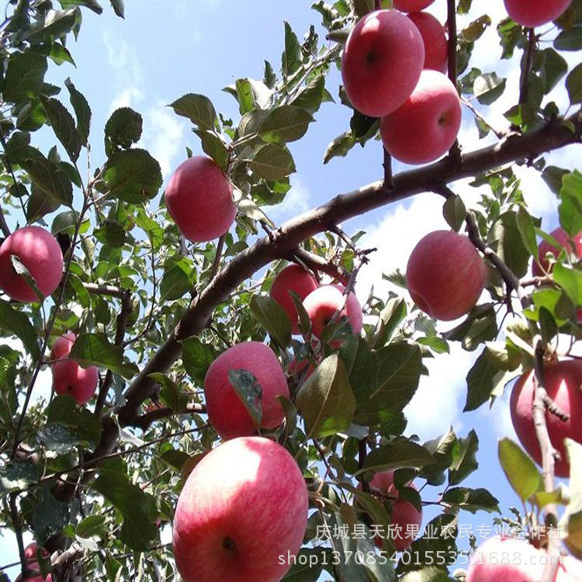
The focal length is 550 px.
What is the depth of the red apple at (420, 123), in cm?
51.9
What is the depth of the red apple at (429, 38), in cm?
57.1
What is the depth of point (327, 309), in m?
0.569
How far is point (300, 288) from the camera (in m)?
0.637
